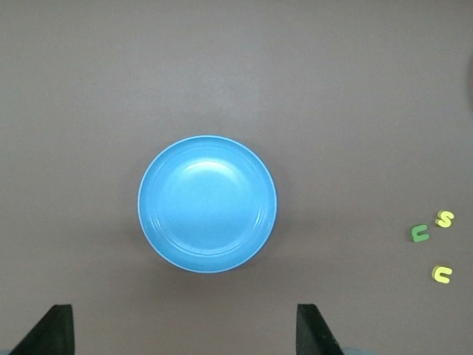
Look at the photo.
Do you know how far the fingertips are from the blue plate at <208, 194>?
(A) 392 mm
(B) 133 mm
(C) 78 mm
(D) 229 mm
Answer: (A)
